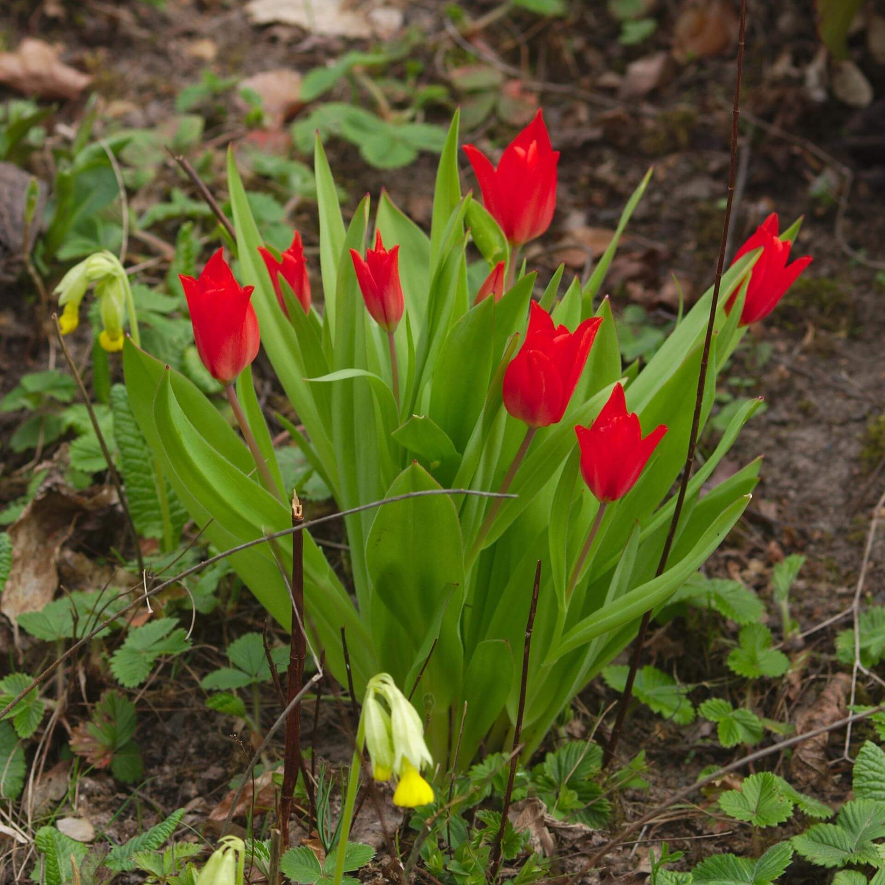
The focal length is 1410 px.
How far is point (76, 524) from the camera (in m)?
0.776
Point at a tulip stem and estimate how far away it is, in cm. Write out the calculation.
Pixel: (498, 500)
Edge pixels: (465, 571), (533, 427)
Size in pixels = √((533 − 465)² + (571 − 427)²) = 159 px
Real size ≈ 6.3 cm
Distance from the camera = focal length × real size ÷ size in pixels = 1410 × 6.3 ÷ 159 = 55.9 cm
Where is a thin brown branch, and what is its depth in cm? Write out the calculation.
Pixel: (518, 727)
Edge pixels: (494, 881), (539, 559)
Size in pixels = √((539 − 494)² + (881 − 559)²) = 325 px
Real size ≈ 12.7 cm
Distance from the camera = focal length × real size ÷ size in pixels = 1410 × 12.7 ÷ 325 = 55.1 cm
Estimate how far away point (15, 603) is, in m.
0.727
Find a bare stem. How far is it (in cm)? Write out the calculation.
Pixel: (296, 681)
Edge pixels: (285, 849), (296, 496)
Size in pixels = √((296 − 285)² + (849 − 496)²) = 353 px
Real size ≈ 13.5 cm
Distance from the camera = focal length × real size ÷ size in pixels = 1410 × 13.5 ÷ 353 = 53.9 cm
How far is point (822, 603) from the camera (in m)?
0.739
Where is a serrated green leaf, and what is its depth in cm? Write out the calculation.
Pixel: (141, 474)
Edge pixels: (112, 387), (173, 545)
Size in pixels = √((173 − 112)² + (545 − 387)²) = 169 px
Real size ≈ 8.7 cm
Distance from the camera = focal length × real size ÷ size in pixels = 1410 × 8.7 ÷ 169 = 72.6 cm
